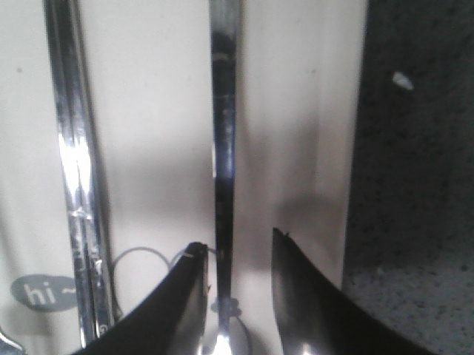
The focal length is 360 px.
Q1. Quick one: in the hand's frame, is the long straight knife at (61, 12) up or down from the tool line, and how far? Round it.
A1. Approximately 8 cm up.

Q2. What's the z-distance of the long straight knife at (61, 12) from the camera? Round it.
A2. The long straight knife at (61, 12) sits about 11 cm away.

Q3. Determine whether the long straight knife at (61, 12) is positioned to the right of the gripper in the frame.
A3. no

